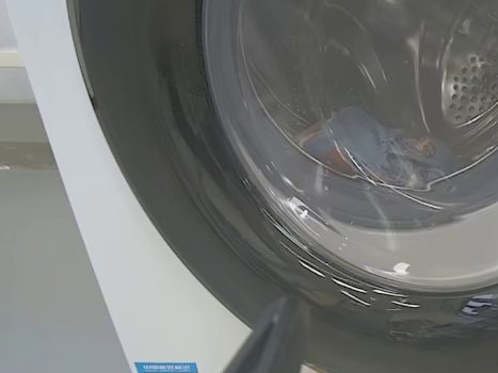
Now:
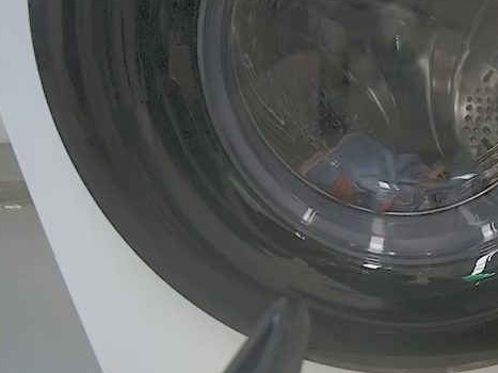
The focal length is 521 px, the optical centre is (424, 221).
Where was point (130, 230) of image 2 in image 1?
[146, 189]
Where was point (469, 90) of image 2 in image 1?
[456, 69]
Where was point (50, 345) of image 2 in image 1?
[47, 301]
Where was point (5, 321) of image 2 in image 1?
[1, 277]
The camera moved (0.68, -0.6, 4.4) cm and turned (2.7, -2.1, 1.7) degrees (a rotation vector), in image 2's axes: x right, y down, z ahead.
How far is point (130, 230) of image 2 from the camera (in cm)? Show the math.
Same point in image 1: (146, 189)
Lens distortion: small
Without the rotation = (146, 189) rotated by (-2.7, 2.1, -1.7) degrees = (170, 222)
Shift in x = 170 - 130 = 40 px
Pixels from centre = 170 - 424 = -254 px
Depth = (focal length * move right - pixels from centre * move ahead) / shift = (521 * 0.68 - (-254) * 4.4) / 40 = (354.28 - (-1117.6)) / 40 = 1471.88 / 40 = 36.8 cm
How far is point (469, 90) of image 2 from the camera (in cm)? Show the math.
Same point in image 1: (456, 69)
Lens distortion: small
Without the rotation = (456, 69) rotated by (-2.7, 2.1, -1.7) degrees = (471, 94)
Shift in y = 94 - 90 = 4 px, too small to triangulate
Depth ~ 39.1 cm
